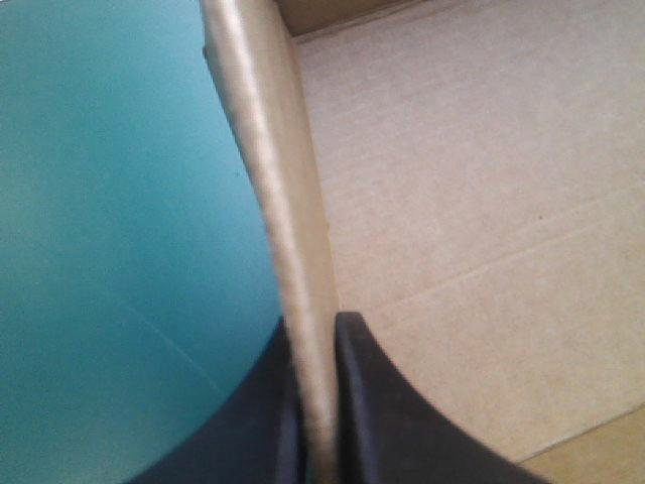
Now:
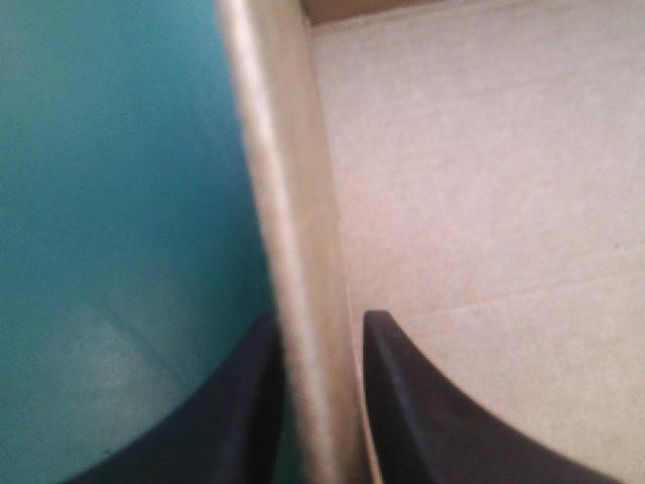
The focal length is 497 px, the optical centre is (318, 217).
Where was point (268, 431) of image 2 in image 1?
on the gripper
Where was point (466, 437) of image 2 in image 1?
on the gripper
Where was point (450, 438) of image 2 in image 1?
on the gripper
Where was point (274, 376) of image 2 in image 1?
on the gripper
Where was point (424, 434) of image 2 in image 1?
on the gripper
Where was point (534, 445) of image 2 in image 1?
on the gripper
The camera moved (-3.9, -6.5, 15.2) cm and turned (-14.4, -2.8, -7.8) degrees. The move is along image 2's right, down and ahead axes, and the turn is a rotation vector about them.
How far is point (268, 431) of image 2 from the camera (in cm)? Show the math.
Match in image 1: it moves with the camera, so can't triangulate
Depth: about 9.7 cm
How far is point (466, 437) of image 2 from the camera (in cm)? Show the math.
Match in image 1: it moves with the camera, so can't triangulate
Depth: about 6.8 cm
